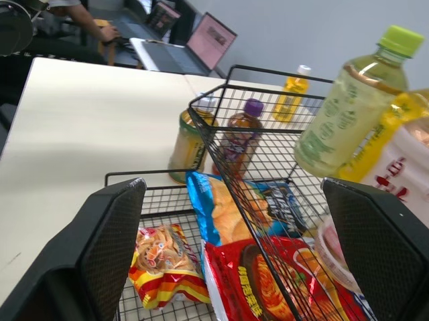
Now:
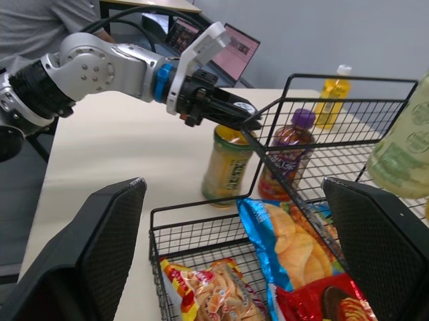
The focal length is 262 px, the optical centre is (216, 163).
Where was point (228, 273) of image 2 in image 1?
[169, 232]
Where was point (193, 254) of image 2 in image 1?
[144, 219]
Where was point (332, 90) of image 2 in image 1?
[292, 87]
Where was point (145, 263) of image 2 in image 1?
hidden
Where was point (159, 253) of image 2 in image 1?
hidden
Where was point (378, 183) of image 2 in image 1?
[299, 164]
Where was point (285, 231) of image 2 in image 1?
[222, 200]
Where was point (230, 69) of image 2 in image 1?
[207, 58]
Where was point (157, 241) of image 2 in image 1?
hidden
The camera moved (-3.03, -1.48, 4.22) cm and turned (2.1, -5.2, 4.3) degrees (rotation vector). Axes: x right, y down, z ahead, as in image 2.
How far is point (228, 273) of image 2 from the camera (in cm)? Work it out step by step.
Same point in image 1: (169, 232)
Lens distortion: small
Corrected for the turn = (169, 232) rotated by (-2.1, 5.2, -4.3) degrees = (198, 244)
Disparity in x = 198 - 228 = -30 px
Pixels from centre = 198 - 216 = -18 px
Depth = (focal length · move right - pixels from centre · move ahead) / disparity = (262 · (-3.03) - (-18) · 4.22) / (-30) = (-793.86 - (-75.96)) / (-30) = -717.9 / (-30) = 23.9 cm
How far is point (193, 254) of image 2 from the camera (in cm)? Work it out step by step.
Same point in image 1: (144, 219)
Lens distortion: small
Corrected for the turn = (144, 219) rotated by (-2.1, 5.2, -4.3) degrees = (173, 232)
Disparity in y = 232 - 254 = -22 px
Pixels from centre = 232 - 163 = 69 px
Depth = (focal length · move down - pixels from centre · move ahead) / disparity = (262 · (-1.48) - 69 · 4.22) / (-22) = (-387.76 - 291.18) / (-22) = -678.94 / (-22) = 30.9 cm
